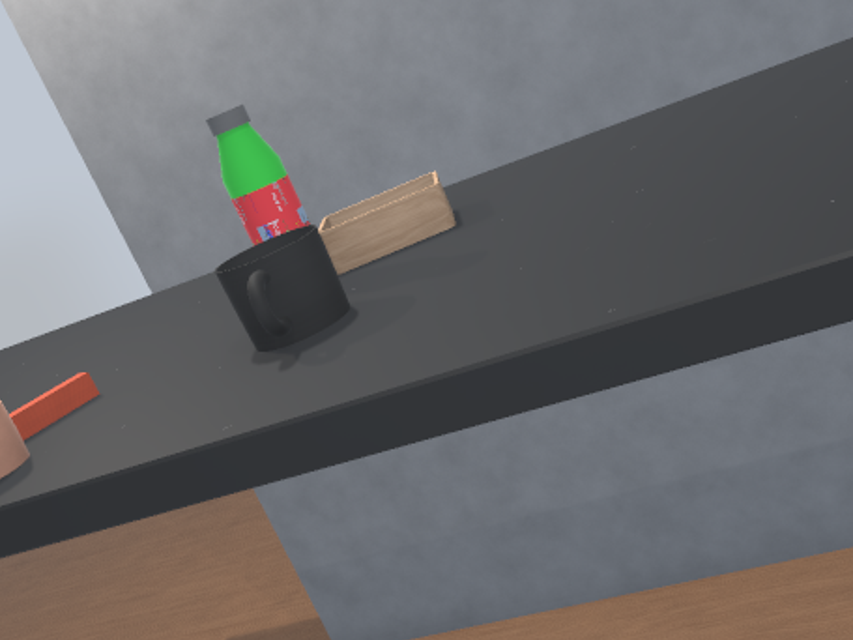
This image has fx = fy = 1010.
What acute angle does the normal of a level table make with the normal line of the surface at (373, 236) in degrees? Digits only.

90

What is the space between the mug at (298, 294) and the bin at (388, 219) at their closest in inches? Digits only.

3.6

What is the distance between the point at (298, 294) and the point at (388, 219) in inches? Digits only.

6.6

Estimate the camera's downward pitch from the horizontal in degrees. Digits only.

15

